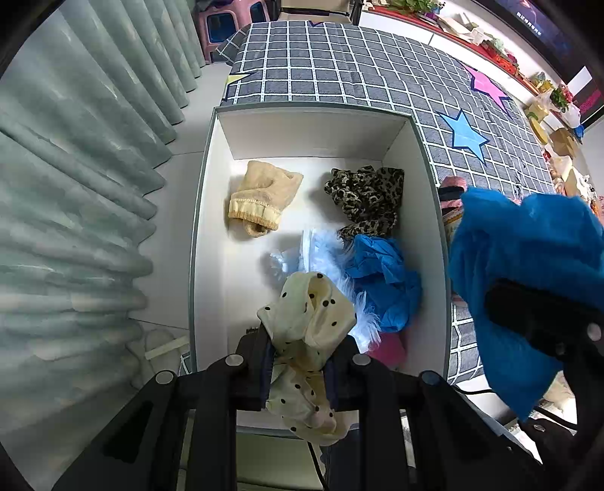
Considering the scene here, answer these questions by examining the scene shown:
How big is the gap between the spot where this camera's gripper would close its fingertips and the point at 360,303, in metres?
0.09

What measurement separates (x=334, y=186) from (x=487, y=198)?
191mm

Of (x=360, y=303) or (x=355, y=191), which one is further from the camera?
(x=355, y=191)

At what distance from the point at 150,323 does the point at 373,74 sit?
3.468ft

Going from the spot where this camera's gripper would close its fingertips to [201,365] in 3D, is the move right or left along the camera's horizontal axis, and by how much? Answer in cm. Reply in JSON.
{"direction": "left", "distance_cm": 7.3}

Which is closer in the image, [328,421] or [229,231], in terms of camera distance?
[328,421]

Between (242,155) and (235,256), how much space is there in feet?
0.42

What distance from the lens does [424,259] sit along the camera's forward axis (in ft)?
0.64

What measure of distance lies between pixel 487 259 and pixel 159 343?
0.99 metres

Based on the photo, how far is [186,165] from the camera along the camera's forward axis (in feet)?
2.87

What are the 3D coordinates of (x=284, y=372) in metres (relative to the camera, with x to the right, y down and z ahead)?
(-0.005, 0.050, 0.092)

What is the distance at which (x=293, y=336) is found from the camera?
0.277 feet

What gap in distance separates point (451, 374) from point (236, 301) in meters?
0.29

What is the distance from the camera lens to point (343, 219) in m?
0.27

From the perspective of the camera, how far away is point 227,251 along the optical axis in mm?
254

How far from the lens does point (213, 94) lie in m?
0.95

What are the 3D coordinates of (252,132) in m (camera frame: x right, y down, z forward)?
(-0.048, -0.137, 0.225)

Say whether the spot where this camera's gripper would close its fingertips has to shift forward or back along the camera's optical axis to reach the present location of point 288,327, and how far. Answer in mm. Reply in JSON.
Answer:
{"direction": "back", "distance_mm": 44}

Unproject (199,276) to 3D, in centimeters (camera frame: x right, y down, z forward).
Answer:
(-7.5, 1.5, 16.8)

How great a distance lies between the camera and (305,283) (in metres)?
0.10

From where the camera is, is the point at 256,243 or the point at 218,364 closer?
the point at 218,364

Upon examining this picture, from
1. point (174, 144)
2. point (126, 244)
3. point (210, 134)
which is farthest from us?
point (174, 144)

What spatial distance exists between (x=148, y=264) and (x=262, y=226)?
0.79m

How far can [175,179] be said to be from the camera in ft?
2.83

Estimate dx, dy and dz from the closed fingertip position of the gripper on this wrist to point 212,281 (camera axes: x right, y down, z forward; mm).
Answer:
(-76, -13, 70)

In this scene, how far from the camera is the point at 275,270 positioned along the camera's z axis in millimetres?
247

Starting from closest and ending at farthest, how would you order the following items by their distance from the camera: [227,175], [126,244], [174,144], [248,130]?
[248,130] < [227,175] < [126,244] < [174,144]
